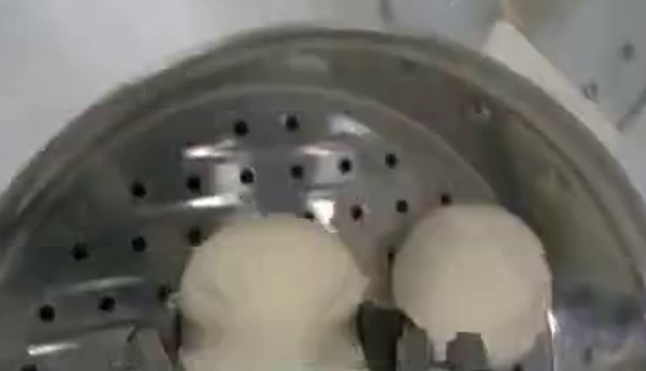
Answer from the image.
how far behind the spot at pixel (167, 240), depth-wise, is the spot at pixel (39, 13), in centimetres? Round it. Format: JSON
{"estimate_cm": 13}
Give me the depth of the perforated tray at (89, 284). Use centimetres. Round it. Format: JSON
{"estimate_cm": 23}
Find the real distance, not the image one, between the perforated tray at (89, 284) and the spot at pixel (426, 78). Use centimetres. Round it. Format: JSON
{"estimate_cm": 16}
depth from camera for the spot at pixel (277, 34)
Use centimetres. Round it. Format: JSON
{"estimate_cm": 19}
